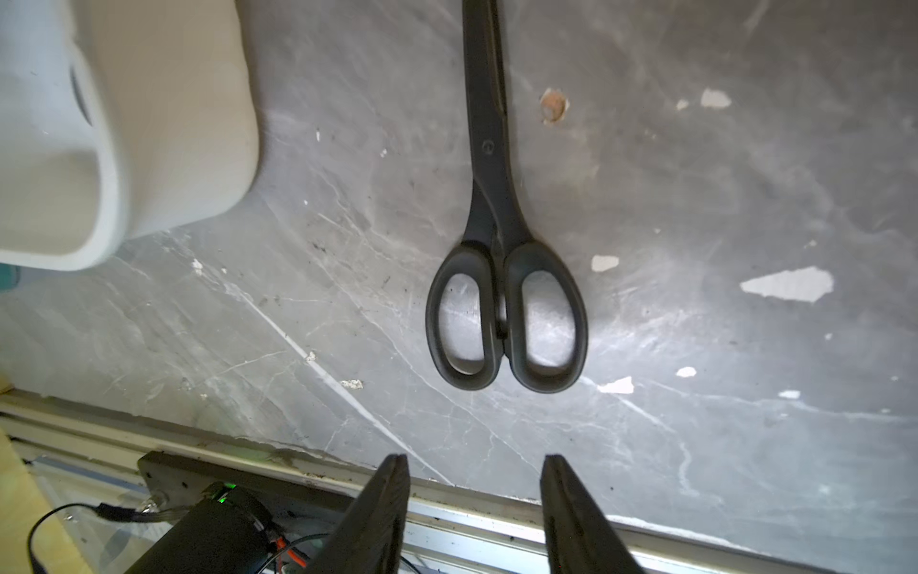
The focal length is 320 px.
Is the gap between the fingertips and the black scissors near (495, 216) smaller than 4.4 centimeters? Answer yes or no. No.
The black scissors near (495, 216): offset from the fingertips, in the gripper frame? Right 1.0 centimeters; up 5.5 centimeters; forward 6.3 centimeters.
